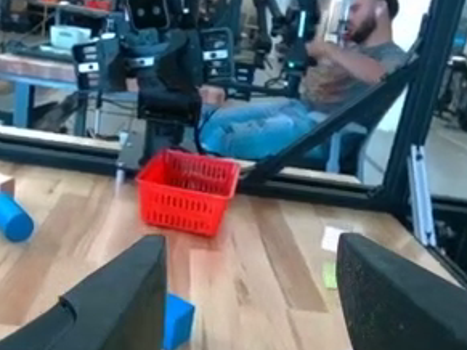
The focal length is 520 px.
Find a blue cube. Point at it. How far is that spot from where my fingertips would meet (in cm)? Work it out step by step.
Where the fingertips would meet: pixel (260, 261), depth ≈ 11.0 cm
Blue cube: pixel (178, 307), depth ≈ 40.5 cm
Forward = object depth - fingertip depth = 40.5 - 11.0 = 29.5 cm
Right of the fingertips ≈ -3.6 cm
Down from the fingertips ≈ 8.8 cm
Straight-line distance = √(forward² + right² + down²) = √(29.5² + (-3.6)² + 8.8²) = 31.0 cm
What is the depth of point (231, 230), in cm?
64.4
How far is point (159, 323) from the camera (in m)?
0.09
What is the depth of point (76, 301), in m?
0.07
